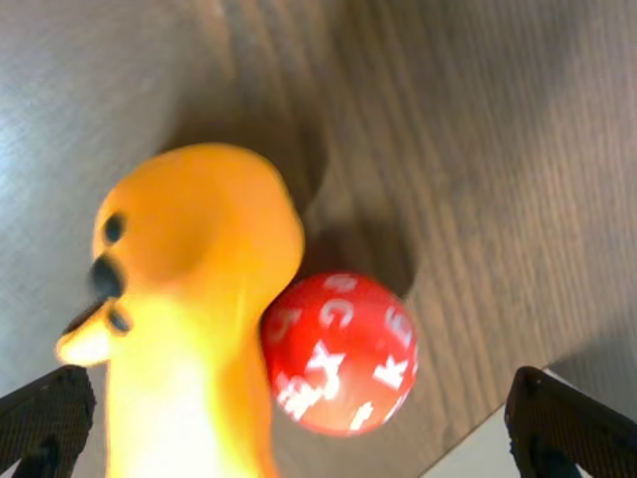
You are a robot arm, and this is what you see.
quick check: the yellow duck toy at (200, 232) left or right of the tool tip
Left, I think.
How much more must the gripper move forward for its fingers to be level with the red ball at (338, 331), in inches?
2.2 inches ahead.
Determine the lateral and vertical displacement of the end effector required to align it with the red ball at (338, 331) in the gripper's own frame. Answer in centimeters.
It's 1.7 centimeters right and 2.9 centimeters down.
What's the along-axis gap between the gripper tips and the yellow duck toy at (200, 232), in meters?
Close to 0.042 meters.
